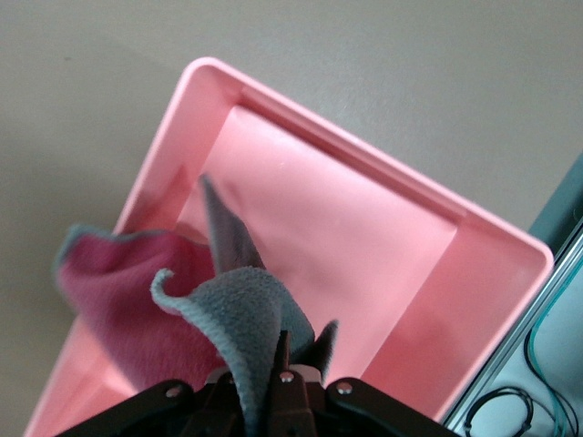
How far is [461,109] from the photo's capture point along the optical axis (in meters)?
0.286

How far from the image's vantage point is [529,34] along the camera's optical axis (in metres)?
0.273

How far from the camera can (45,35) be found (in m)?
0.279

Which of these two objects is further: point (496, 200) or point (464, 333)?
point (496, 200)

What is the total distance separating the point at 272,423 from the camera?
8.8 centimetres

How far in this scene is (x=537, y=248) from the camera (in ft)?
0.648

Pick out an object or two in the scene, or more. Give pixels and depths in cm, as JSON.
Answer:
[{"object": "open bin", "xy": [383, 264], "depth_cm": 31.2}, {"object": "cloth", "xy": [196, 319], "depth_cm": 11.7}]

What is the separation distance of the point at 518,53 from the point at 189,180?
280 millimetres

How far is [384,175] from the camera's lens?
0.922 feet

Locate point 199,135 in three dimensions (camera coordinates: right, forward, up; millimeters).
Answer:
(-67, 251, 60)

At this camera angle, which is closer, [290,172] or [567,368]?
[290,172]

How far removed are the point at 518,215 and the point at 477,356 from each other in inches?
5.77

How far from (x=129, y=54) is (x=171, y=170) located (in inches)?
4.74

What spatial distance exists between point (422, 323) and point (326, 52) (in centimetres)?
23.4

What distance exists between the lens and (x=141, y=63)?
0.926ft

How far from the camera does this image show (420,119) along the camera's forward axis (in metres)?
0.289

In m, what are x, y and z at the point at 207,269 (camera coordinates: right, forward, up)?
(-0.068, 0.277, -0.039)

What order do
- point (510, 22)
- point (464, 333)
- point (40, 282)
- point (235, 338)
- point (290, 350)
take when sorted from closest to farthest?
point (235, 338) < point (290, 350) < point (464, 333) < point (510, 22) < point (40, 282)
